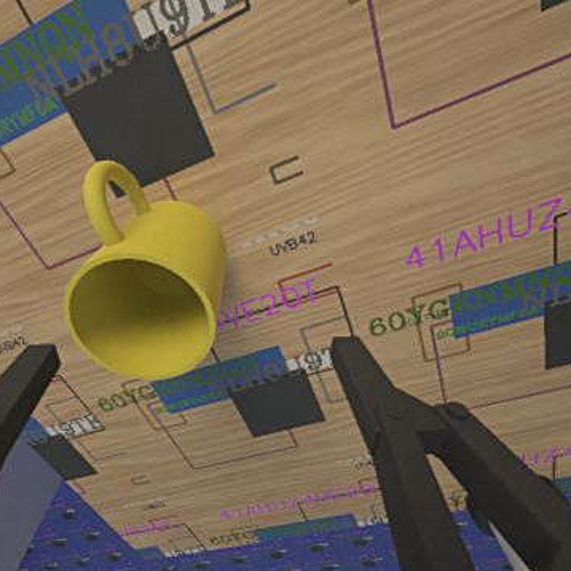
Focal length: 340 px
**Give me the depth of the mug located at (142, 295). I need it in mm. Return JSON.**
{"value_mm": 239}

**how much behind pixel (16, 190) is pixel (142, 418)
I need it in mm. Return JSON.**
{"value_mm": 114}

**Which is the more faraway one, pixel (34, 560) or pixel (565, 29)? Return JSON.**
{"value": "pixel (34, 560)"}

**Please report the distance between the lens and pixel (2, 270). I need it in mm. Return JSON.**
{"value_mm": 236}

**Which is closest to the camera between pixel (378, 321) and pixel (228, 559)? Return JSON.**
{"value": "pixel (378, 321)"}

